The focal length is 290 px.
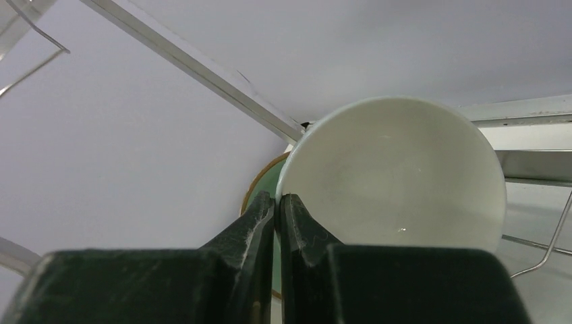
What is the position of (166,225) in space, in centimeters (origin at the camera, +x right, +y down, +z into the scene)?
(-24.9, 13.4, 61.8)

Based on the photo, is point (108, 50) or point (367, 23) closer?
point (367, 23)

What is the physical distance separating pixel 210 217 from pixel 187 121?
213 mm

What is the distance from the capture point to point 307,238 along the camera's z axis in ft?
0.285

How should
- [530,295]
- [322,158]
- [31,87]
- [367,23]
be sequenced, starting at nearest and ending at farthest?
1. [322,158]
2. [530,295]
3. [367,23]
4. [31,87]

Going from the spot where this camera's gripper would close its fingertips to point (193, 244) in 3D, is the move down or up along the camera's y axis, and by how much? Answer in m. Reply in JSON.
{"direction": "down", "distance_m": 0.163}

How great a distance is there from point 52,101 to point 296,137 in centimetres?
50.3

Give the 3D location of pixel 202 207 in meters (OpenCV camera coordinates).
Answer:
(-0.180, 0.101, 0.643)

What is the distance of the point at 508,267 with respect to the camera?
191mm

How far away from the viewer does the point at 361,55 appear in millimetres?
355

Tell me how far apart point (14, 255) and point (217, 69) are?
515 mm

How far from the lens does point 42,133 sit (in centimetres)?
52.6

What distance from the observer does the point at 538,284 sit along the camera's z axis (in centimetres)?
17.4

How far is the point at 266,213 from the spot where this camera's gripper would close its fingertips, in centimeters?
3.7

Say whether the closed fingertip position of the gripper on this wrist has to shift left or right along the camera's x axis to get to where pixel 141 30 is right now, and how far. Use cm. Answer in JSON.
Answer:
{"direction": "left", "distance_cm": 11.4}

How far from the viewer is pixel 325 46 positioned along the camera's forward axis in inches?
14.91

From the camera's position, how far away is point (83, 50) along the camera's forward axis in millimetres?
539

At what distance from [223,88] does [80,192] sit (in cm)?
46.1

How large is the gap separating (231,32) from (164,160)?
0.965 feet

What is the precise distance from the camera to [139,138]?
586 mm

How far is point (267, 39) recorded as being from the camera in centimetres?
44.0

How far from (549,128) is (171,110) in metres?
0.586

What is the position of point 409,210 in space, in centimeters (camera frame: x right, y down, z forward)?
(7.0, 2.7, 16.2)

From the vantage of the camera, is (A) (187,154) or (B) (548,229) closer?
(B) (548,229)

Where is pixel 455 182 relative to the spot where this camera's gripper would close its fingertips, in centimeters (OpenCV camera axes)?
(9.3, -0.7, 0.2)

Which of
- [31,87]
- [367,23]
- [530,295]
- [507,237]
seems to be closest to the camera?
[530,295]

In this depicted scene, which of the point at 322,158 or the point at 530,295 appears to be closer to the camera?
the point at 322,158
